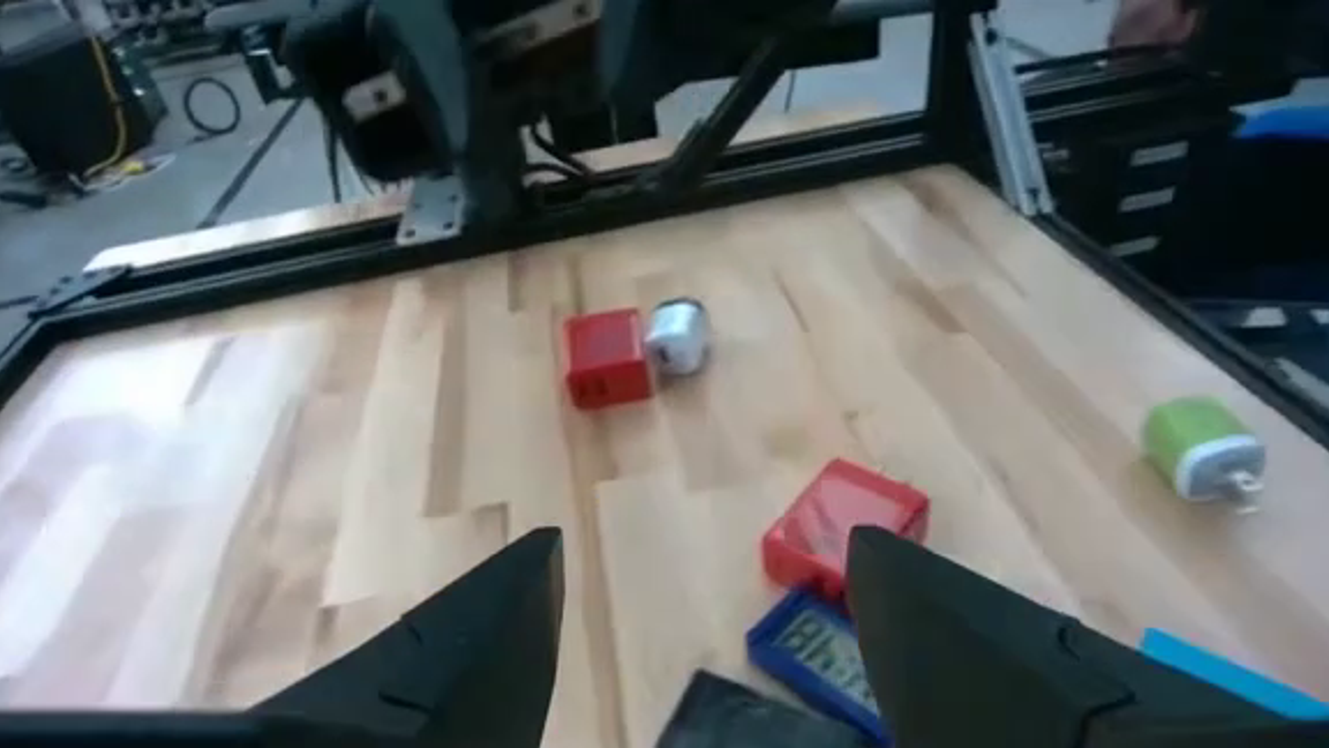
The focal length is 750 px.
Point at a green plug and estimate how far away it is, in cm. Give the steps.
Location: (1203, 449)
Endpoints: (1195, 500), (1212, 400)
Span in pixels = √((1212 - 1195)² + (500 - 400)²) = 101 px
Physical span ≈ 4.3 cm
Depth = focal length · physical span / span in pixels = 750 · 4.3 / 101 = 31.9 cm
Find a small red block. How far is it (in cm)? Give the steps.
Location: (607, 377)
Endpoints: (568, 365), (643, 352)
Span in pixels = √((643 - 568)² + (365 - 352)²) = 76 px
Physical span ≈ 4.2 cm
Depth = focal length · physical span / span in pixels = 750 · 4.2 / 76 = 41.4 cm
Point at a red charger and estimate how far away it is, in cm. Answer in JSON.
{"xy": [850, 497], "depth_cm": 30.6}
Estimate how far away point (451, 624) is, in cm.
7.3
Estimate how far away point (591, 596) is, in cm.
32.1
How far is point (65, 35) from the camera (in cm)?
365.8
